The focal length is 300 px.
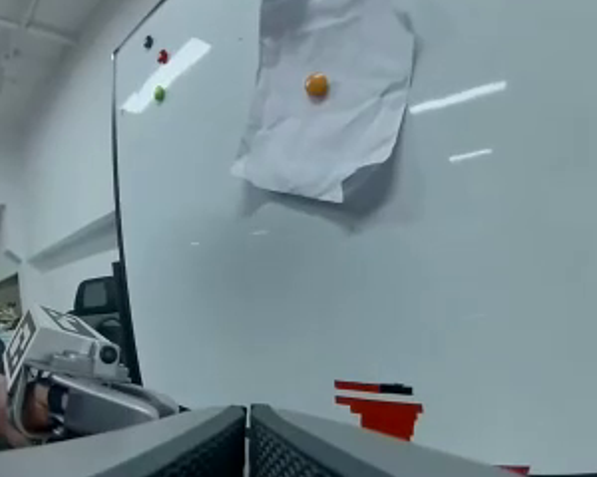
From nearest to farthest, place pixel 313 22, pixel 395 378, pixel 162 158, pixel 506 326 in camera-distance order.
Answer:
pixel 506 326
pixel 395 378
pixel 313 22
pixel 162 158

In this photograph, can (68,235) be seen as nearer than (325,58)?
No

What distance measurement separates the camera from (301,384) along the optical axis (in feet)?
1.226

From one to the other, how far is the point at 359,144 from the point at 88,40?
242.5cm

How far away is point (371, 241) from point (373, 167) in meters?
0.080

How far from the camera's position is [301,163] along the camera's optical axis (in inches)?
14.71

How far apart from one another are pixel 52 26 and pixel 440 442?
2951 mm

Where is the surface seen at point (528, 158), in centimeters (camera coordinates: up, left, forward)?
(7.9, -21.9, 25.6)

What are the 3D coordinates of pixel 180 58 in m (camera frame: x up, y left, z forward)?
(0.351, 0.217, 0.511)

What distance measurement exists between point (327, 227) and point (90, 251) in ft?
6.427

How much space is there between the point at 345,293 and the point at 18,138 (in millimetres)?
3995

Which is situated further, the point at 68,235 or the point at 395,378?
the point at 68,235

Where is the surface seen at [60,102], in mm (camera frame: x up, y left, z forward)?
(1138, 1841, 1874)

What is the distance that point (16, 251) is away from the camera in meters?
2.382

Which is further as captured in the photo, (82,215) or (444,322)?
(82,215)

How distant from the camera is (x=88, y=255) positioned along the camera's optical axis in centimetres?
174.0

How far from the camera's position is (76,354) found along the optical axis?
8.10 inches

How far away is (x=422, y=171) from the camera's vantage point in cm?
30.8

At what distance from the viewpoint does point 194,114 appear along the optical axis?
1.593 ft

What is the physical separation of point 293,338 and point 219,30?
0.513m

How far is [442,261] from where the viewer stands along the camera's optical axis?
29.8 cm

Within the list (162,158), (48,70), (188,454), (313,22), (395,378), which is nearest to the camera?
(188,454)

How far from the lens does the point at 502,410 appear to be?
10.07 inches
